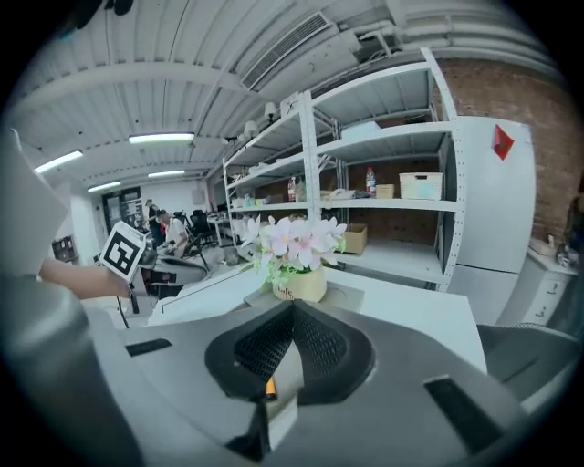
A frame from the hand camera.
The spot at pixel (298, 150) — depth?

180.9 cm.

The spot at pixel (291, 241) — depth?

21.9 cm.

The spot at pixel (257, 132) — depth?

165.9 cm.

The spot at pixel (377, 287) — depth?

37.2 cm.

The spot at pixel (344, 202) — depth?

91.8 cm.

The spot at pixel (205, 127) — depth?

224.1 cm.

